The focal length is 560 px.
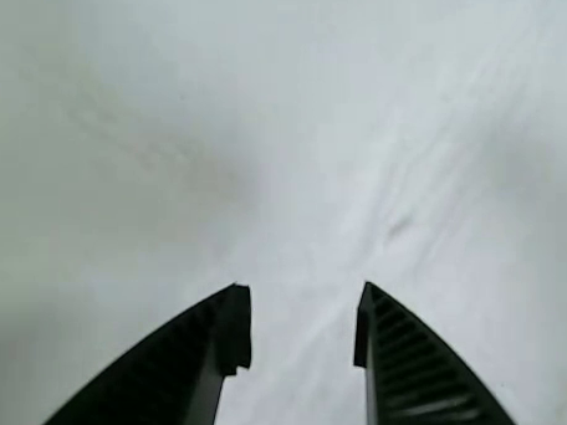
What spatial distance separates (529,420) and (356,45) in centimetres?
13.9

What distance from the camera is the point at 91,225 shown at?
0.596 ft

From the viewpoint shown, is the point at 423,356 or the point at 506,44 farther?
the point at 506,44

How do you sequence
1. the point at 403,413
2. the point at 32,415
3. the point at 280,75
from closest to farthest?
the point at 403,413 < the point at 32,415 < the point at 280,75

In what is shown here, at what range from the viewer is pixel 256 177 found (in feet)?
0.622

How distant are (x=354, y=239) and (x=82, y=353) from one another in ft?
0.308

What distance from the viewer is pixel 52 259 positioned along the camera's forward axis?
0.585 feet

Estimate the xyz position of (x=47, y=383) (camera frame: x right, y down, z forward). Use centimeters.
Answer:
(-7.2, 5.2, 17.0)

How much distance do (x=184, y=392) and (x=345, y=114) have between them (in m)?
0.126

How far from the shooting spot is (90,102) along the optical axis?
0.191m

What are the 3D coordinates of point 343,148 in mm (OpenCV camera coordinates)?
(21, -22, 194)

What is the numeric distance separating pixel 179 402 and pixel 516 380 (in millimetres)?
129

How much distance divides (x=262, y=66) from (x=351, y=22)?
0.037m

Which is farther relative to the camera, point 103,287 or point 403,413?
point 103,287

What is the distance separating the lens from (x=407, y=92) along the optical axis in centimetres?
20.1

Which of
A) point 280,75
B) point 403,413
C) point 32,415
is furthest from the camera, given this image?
point 280,75

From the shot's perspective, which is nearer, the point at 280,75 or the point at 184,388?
the point at 184,388

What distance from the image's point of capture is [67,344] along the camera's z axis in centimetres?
17.3

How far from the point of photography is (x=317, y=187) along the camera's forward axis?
7.49 inches

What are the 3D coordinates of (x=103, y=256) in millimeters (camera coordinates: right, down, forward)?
(-58, 14, 180)

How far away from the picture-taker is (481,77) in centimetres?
20.5

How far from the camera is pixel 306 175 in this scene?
0.191 meters
